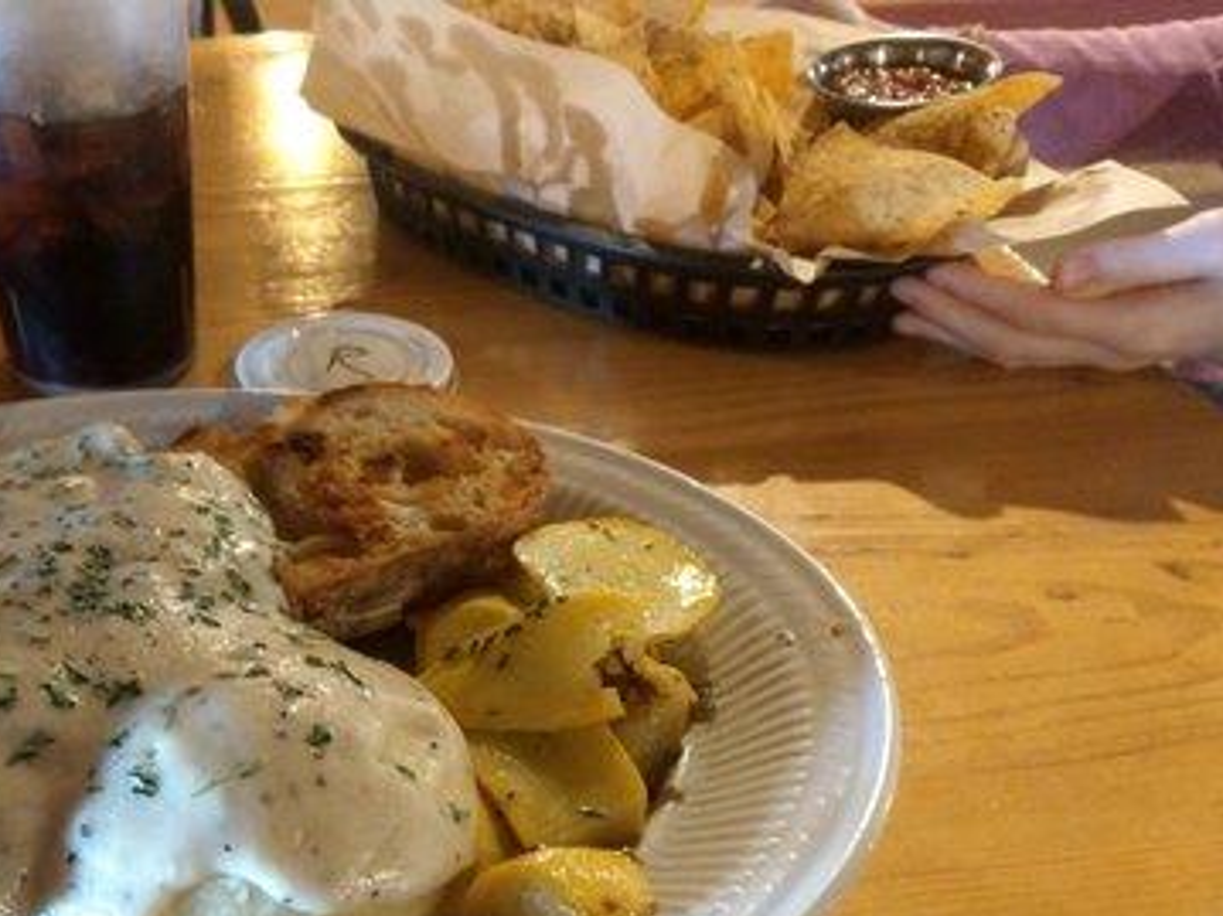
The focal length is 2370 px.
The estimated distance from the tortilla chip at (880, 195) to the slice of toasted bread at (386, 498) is 24 centimeters.
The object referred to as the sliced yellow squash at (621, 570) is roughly 5 centimeters long.
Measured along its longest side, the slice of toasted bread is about 10 centimeters.
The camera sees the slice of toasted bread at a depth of 64 centimeters.
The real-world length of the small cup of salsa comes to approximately 7 centimeters.
